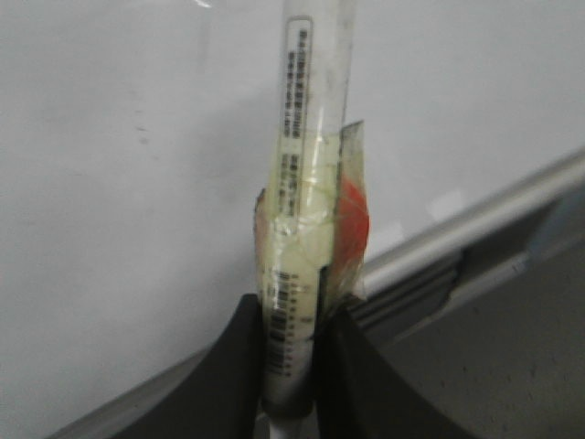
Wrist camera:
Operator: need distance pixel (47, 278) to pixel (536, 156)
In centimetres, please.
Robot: Around 23.1 cm.
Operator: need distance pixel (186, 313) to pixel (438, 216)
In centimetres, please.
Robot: Around 13.1 cm.
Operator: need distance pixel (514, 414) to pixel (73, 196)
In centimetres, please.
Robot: Around 96.6 cm.
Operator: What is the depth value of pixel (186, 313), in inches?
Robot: Pixel (186, 313) sits about 8.3 in away.
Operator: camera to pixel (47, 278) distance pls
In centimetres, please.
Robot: Depth: 18.5 cm.
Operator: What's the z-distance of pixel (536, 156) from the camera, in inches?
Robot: The depth is 8.9 in.
